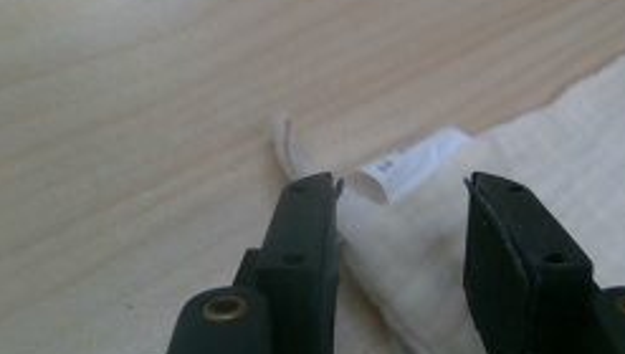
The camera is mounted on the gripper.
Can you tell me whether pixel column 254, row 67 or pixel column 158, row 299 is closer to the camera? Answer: pixel column 158, row 299
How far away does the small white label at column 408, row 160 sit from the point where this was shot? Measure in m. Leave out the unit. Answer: 0.127
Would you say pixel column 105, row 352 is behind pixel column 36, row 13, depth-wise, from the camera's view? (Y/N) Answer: N
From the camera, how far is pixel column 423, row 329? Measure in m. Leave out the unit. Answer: 0.108
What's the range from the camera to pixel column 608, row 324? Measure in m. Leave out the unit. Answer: 0.062
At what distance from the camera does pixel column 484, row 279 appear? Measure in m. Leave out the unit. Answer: 0.086
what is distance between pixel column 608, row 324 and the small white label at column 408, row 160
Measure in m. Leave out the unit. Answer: 0.069
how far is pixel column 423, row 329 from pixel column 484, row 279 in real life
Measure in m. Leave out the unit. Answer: 0.027
